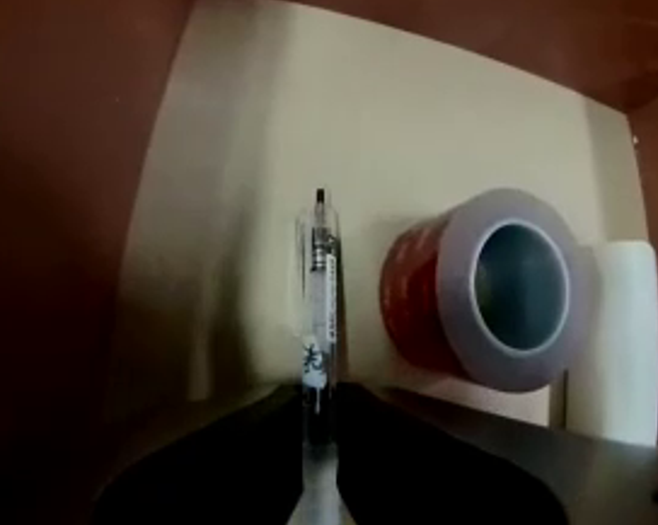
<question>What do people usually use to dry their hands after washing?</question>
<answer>A towel</answer>
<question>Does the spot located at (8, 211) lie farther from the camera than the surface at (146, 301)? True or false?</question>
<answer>False.</answer>
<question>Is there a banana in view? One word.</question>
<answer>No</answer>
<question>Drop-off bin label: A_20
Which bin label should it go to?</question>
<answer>It should go to the bin labelled A_20.</answer>
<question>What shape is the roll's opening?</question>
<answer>Round</answer>
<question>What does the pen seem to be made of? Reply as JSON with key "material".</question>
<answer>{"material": "plastic"}</answer>
